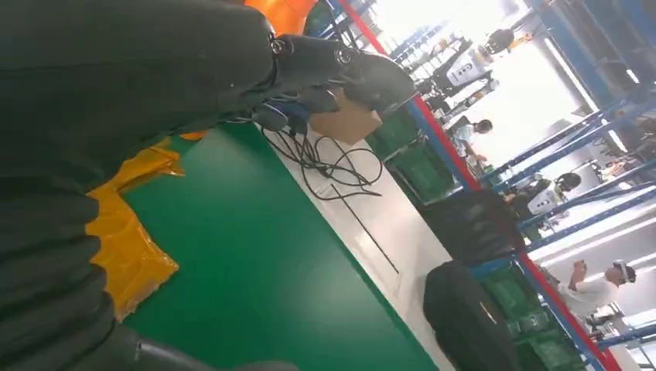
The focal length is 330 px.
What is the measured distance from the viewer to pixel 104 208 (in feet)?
1.076

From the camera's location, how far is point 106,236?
0.314 metres

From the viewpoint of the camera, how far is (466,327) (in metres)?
0.707

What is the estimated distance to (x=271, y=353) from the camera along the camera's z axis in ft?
1.242

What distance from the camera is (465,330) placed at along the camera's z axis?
706 millimetres

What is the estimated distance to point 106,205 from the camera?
33.0 cm

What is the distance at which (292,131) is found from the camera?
77.6cm

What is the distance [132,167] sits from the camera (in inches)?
15.12
